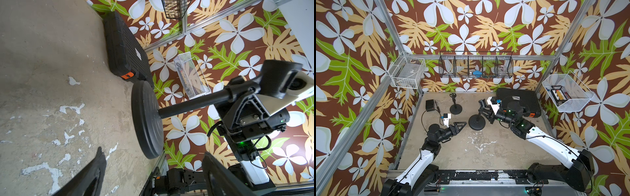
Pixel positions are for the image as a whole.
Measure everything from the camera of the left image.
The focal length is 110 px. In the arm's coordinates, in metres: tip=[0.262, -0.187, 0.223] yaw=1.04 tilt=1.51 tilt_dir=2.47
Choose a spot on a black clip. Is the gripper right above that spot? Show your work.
Black clip: pixel (275, 76)
Going straight down, the gripper lands at: (7, 193)
Error right in the picture ≈ 0.039 m
Error up in the picture ≈ 0.091 m
Picture right, in the arm's axes = (cos(yaw), sin(yaw)) = (cos(1.04), sin(1.04)) = (0.506, 0.862)
Picture up, in the arm's axes = (-sin(yaw), cos(yaw)) = (-0.862, 0.506)
Move = error right × picture right + error up × picture up = 0.039 × (0.506, 0.862) + 0.091 × (-0.862, 0.506) = (-0.059, 0.080) m
Goal = tip + move = (0.262, -0.187) + (-0.059, 0.080) = (0.203, -0.107) m
Distance to move = √((-0.059)² + 0.080²) = 0.099 m
Lined up (within 0.02 m)? 0.099 ≥ 0.02, so no
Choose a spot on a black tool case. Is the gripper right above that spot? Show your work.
Black tool case: pixel (125, 49)
Going straight down, the gripper lands at: (7, 193)
Error right in the picture ≈ -0.033 m, after correcting for the viewing angle (in raw pixels, the point is right of the landing spot)
Error up in the picture ≈ 0.424 m
Picture right, in the arm's axes = (cos(yaw), sin(yaw)) = (cos(1.04), sin(1.04)) = (0.506, 0.862)
Picture up, in the arm's axes = (-sin(yaw), cos(yaw)) = (-0.862, 0.506)
Move = error right × picture right + error up × picture up = -0.033 × (0.506, 0.862) + 0.424 × (-0.862, 0.506) = (-0.382, 0.186) m
Goal = tip + move = (0.262, -0.187) + (-0.382, 0.186) = (-0.120, -0.001) m
Distance to move = √((-0.382)² + 0.186²) = 0.425 m
Lined up (within 0.02 m)? 0.425 ≥ 0.02, so no
